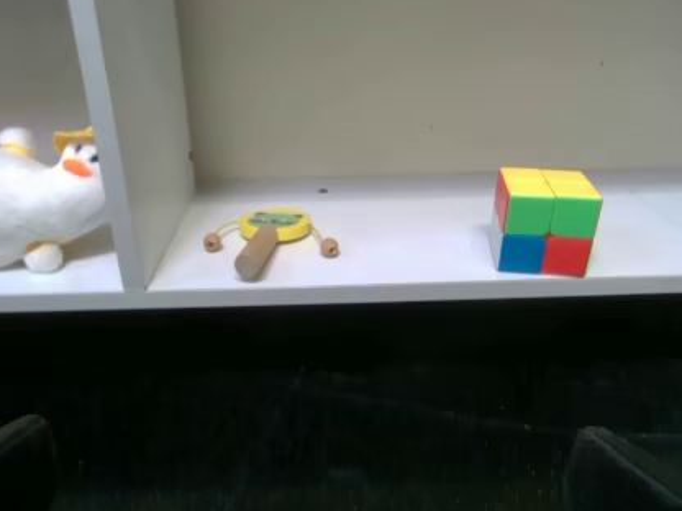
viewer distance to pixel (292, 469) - 31 cm.
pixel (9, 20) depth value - 40 cm.
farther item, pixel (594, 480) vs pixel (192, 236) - Pixel (192, 236).
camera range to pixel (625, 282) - 32 cm.
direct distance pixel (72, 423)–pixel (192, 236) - 15 cm.
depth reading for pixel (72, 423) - 34 cm.
